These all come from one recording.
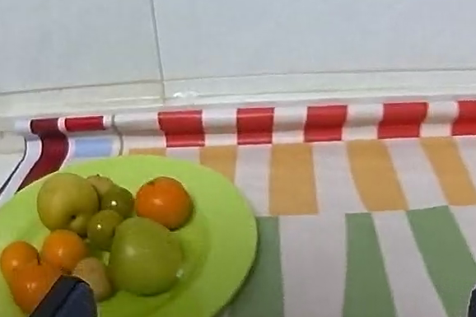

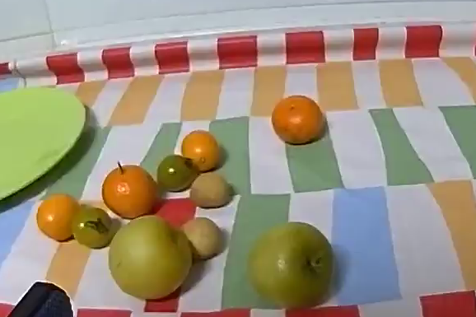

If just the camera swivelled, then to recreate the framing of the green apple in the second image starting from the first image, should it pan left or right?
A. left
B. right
A
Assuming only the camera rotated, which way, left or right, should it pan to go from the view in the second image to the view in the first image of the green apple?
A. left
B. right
B
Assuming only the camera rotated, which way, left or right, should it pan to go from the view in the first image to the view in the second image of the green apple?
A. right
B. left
B
